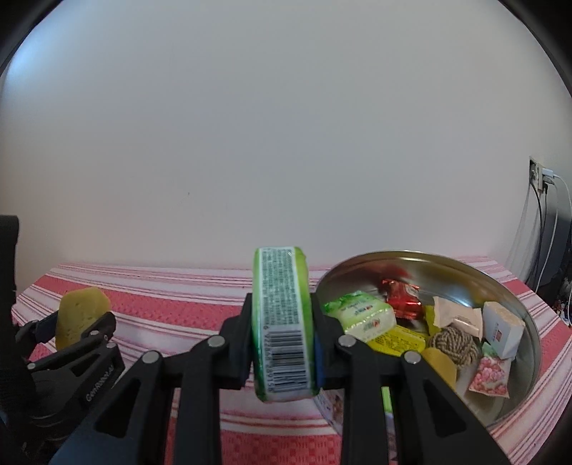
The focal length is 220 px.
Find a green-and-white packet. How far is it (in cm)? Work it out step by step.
Pixel: (282, 329)
Edges: (251, 326), (313, 320)
Span in pixels = √((313 − 251)² + (326 − 320)²) = 62 px
Real span ≈ 2.7 cm
Distance from the camera = focal length × real span ÷ span in pixels = 220 × 2.7 ÷ 62 = 9.6 cm
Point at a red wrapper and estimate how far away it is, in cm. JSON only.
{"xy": [402, 298], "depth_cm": 24.6}
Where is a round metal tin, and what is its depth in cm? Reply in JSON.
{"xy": [422, 260], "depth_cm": 26.2}
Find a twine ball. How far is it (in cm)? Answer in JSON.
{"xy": [455, 346], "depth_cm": 14.7}
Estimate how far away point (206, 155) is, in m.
0.317
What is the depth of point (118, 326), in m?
0.231
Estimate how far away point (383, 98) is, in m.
0.277
